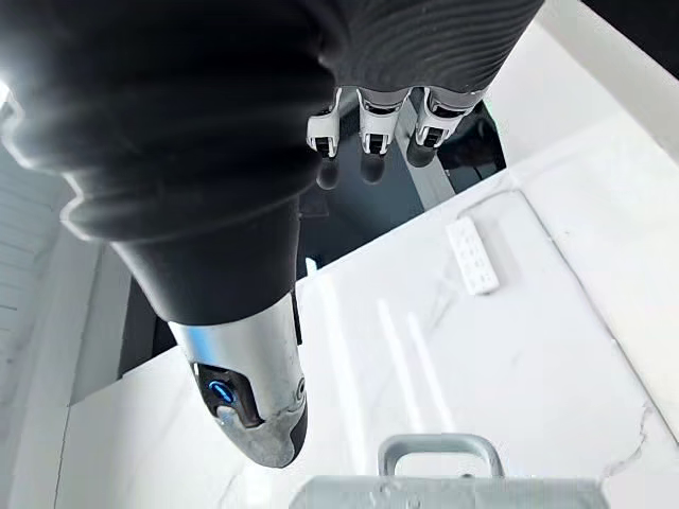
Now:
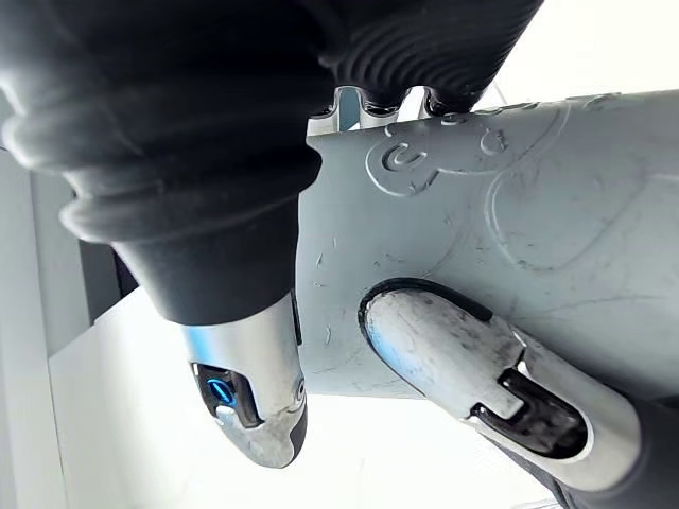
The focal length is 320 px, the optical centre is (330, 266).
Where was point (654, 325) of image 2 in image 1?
out of view
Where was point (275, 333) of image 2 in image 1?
on the gripper
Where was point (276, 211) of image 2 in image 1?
on the gripper
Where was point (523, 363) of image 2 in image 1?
out of view
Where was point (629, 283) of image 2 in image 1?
out of view
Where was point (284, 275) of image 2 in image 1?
on the gripper
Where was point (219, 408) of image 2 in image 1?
on the gripper
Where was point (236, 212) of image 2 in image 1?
on the gripper
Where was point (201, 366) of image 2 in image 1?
on the gripper
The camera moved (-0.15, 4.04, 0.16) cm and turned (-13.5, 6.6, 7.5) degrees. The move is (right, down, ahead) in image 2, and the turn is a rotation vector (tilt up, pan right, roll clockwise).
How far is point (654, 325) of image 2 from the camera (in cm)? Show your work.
Same point in image 1: out of view, so can't triangulate
Estimated depth: about 7.5 cm
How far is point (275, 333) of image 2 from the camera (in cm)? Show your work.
Same point in image 1: it moves with the camera, so can't triangulate
Estimated depth: about 7.0 cm
